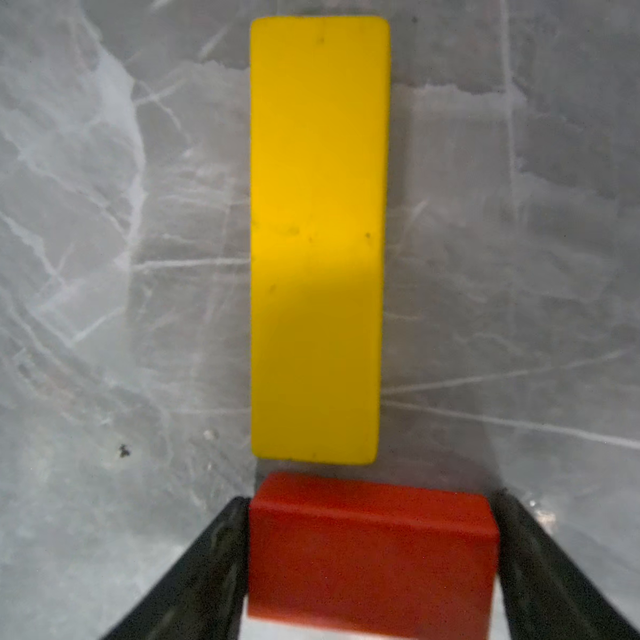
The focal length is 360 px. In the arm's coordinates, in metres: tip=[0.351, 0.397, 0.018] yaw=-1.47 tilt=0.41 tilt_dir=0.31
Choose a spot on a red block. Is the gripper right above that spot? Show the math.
Red block: at (372, 554)
Going straight down, the gripper lands at: (358, 519)
Offset right in the picture ≈ 0.004 m
Offset up in the picture ≈ -0.001 m
Picture right, in the arm's axes = (cos(yaw), sin(yaw)) = (cos(-1.47), sin(-1.47)) = (0.101, -0.995)
Picture up, in the arm's axes = (-sin(yaw), cos(yaw)) = (0.995, 0.101)
Move = offset right × picture right + offset up × picture up = 0.004 × (0.101, -0.995) + (-0.001) × (0.995, 0.101) = (-0.001, -0.004) m
Goal = tip + move = (0.351, 0.397) + (-0.001, -0.004) = (0.350, 0.393) m
Distance to move = √((-0.001)² + (-0.004)²) = 0.004 m
Lined up (within 0.02 m)? 0.004 < 0.02, so yes
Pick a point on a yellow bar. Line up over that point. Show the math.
Yellow bar: at (316, 239)
Going straight down, the gripper lands at: (358, 519)
Offset right in the picture ≈ -0.008 m
Offset up in the picture ≈ 0.066 m
Picture right, in the arm's axes = (cos(yaw), sin(yaw)) = (cos(-1.47), sin(-1.47)) = (0.101, -0.995)
Picture up, in the arm's axes = (-sin(yaw), cos(yaw)) = (0.995, 0.101)
Move = offset right × picture right + offset up × picture up = -0.008 × (0.101, -0.995) + 0.066 × (0.995, 0.101) = (0.065, 0.015) m
Goal = tip + move = (0.351, 0.397) + (0.065, 0.015) = (0.416, 0.412) m
Distance to move = √(0.065² + 0.015²) = 0.067 m
Lined up already (within 0.02 m)? 0.067 ≥ 0.02, so no
